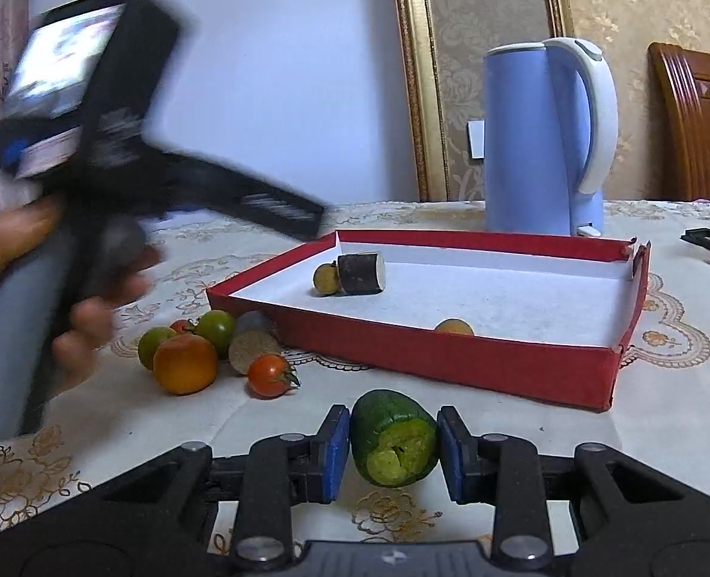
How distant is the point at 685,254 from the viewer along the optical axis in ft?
1.256

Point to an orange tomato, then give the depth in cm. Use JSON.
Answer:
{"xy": [185, 364], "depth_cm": 27.4}

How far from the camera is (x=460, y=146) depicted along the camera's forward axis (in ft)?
3.248

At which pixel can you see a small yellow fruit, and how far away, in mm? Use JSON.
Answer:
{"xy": [327, 278], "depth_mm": 394}

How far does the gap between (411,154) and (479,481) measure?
42.84 inches

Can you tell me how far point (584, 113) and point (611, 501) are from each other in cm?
46.9

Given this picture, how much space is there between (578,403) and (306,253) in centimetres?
32.4

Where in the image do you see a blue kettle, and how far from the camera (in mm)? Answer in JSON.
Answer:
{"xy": [545, 137], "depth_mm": 434}

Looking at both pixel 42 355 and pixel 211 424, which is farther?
pixel 211 424

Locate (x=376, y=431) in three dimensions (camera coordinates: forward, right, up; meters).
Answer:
(0.124, 0.006, -0.041)

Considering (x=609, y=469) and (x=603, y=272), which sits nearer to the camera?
(x=609, y=469)

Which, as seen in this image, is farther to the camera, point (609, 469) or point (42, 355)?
point (42, 355)

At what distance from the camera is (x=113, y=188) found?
5.96 inches

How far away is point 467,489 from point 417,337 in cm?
15.3

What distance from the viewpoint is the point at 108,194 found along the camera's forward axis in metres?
0.153

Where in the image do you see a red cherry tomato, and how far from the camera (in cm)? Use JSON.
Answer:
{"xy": [270, 376], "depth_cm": 25.8}

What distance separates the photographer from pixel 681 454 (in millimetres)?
152

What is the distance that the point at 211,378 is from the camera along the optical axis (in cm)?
28.4

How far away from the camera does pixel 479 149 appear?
0.979m

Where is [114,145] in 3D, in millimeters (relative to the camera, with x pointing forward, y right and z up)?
(152, -95, 57)

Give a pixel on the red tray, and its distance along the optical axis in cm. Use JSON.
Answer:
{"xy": [458, 353], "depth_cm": 23.1}

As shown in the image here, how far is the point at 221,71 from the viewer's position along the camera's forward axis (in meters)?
1.089
